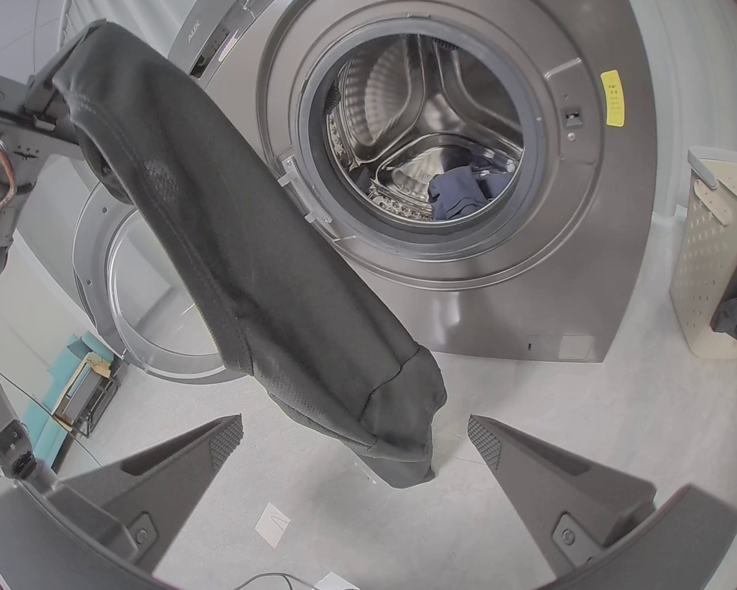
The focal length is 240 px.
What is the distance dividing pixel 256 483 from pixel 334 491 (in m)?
0.25

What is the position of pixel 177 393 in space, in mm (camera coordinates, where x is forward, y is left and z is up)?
(933, 934, -494)

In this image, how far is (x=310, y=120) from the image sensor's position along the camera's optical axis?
0.28m

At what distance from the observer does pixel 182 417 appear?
2.592ft

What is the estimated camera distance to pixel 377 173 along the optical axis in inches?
24.43

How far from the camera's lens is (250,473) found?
537 mm

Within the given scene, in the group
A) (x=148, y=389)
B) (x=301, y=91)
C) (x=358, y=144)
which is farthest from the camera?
(x=148, y=389)

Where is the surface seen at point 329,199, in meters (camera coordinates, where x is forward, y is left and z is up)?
(0.377, 0.062, 0.156)

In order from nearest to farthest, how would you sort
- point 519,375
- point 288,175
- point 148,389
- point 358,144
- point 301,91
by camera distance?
1. point 301,91
2. point 288,175
3. point 519,375
4. point 358,144
5. point 148,389

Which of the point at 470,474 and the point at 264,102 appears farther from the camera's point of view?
the point at 470,474

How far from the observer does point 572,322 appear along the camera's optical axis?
0.34 metres

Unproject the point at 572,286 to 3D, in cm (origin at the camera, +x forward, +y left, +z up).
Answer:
(29.8, -30.0, 1.3)

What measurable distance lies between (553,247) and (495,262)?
87 mm

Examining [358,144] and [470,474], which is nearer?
[470,474]

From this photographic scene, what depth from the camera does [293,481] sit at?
1.598 ft

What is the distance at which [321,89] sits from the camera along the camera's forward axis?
0.822ft

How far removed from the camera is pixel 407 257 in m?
0.41

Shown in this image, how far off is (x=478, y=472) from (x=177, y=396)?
1274mm

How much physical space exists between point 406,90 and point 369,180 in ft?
0.82

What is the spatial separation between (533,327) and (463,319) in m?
0.13

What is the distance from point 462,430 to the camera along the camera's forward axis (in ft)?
1.44

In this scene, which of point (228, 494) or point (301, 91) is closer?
point (301, 91)

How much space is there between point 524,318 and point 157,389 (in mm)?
1669
